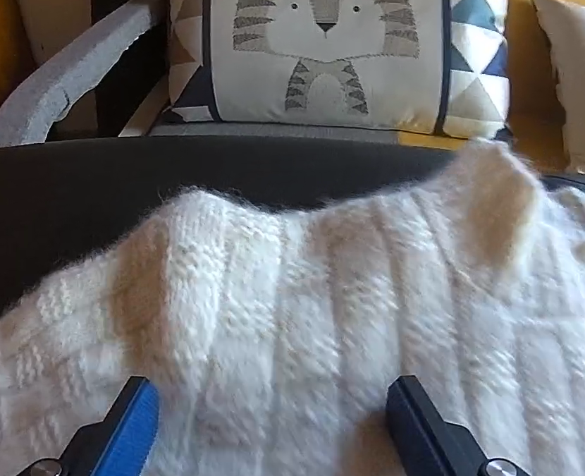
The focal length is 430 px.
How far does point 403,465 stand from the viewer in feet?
0.312

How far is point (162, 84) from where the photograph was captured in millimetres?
771

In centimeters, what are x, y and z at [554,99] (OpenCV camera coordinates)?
(43.8, -23.9, 60.4)

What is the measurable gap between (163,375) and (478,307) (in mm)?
104

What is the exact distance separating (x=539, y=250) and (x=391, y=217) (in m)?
0.063

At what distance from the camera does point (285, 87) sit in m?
0.565

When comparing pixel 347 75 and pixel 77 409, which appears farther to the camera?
pixel 347 75

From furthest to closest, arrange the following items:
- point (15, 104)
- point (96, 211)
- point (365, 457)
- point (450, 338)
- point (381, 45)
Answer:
1. point (381, 45)
2. point (15, 104)
3. point (96, 211)
4. point (450, 338)
5. point (365, 457)

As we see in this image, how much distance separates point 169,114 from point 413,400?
2.032 feet

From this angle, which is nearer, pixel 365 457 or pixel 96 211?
pixel 365 457

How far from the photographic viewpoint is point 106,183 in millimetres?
227

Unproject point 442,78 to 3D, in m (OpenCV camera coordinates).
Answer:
(0.205, -0.218, 0.537)

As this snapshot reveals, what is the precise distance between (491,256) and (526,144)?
553 millimetres

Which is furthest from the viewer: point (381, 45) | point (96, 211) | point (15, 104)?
point (381, 45)

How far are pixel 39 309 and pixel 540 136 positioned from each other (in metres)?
0.701

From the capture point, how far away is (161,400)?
11.7 centimetres

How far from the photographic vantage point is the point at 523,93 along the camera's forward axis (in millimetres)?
612

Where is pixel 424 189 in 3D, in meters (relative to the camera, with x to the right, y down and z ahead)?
(0.052, -0.020, 0.166)

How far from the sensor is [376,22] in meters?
0.521

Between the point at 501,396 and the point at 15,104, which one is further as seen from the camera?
the point at 15,104

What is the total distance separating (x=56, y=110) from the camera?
38.5cm

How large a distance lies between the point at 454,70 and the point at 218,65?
320mm

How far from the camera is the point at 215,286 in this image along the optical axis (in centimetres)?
13.8
